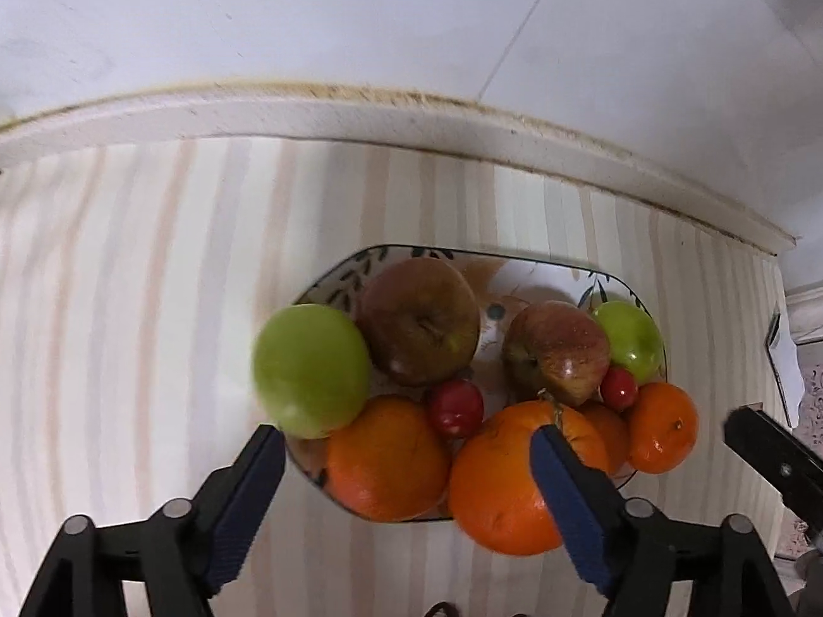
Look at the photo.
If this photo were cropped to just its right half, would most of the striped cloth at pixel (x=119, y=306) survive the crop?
no
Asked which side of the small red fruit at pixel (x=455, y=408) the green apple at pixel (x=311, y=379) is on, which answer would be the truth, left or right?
left
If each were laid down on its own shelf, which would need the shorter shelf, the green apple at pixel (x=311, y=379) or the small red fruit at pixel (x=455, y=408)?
the small red fruit
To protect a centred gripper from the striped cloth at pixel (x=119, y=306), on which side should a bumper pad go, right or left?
left
